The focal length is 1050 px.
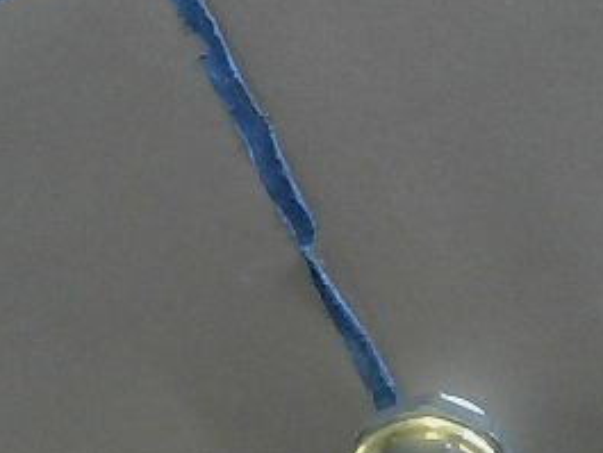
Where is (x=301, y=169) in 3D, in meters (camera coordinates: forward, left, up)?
(0.274, 0.000, 0.015)

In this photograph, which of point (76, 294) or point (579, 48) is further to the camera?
point (76, 294)

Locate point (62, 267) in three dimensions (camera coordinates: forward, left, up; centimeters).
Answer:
(29.3, 6.7, -1.1)

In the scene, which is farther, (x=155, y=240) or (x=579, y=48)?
(x=155, y=240)

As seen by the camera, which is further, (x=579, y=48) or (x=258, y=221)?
(x=258, y=221)

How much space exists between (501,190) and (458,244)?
0.017 metres

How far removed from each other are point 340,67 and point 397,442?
0.308 feet

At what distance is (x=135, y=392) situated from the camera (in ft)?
0.958

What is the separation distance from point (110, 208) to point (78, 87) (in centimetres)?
3.4

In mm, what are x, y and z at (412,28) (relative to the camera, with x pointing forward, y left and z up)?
(263, -28, 50)

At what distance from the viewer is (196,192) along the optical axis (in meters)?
0.281

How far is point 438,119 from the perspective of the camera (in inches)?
10.41

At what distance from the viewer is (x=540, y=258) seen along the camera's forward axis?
0.263m

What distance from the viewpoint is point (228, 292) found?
0.282 meters

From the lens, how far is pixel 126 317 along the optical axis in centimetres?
29.0

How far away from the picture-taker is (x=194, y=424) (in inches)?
11.38

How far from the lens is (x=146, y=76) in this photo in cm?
28.0

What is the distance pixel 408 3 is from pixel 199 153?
0.068 m

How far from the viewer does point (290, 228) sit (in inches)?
10.88

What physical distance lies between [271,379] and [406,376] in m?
0.036
